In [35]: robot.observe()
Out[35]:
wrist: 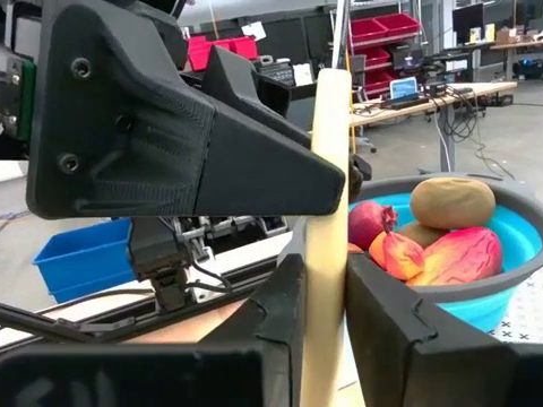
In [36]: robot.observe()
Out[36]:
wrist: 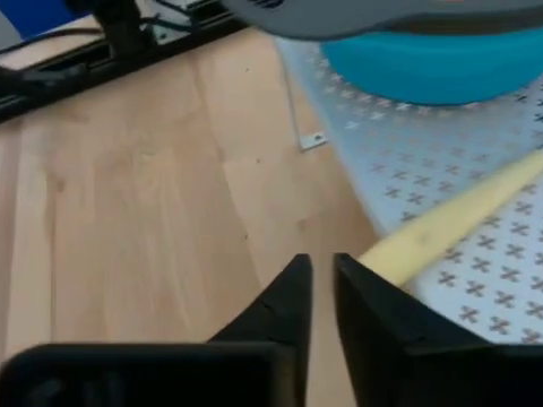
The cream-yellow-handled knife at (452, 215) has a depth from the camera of 0.15 meters.
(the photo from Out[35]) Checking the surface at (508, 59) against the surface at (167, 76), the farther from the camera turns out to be the surface at (508, 59).
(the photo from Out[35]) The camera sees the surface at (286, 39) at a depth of 4.53 meters.
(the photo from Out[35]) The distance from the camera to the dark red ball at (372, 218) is 0.33 meters.
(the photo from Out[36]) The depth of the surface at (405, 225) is 0.16 meters.
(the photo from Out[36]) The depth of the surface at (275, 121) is 0.40 meters.
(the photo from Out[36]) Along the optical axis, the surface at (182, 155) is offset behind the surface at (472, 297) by 0.26 meters.
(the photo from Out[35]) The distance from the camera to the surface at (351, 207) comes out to 0.37 meters.
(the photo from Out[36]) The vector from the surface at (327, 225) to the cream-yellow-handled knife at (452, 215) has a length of 0.17 meters.
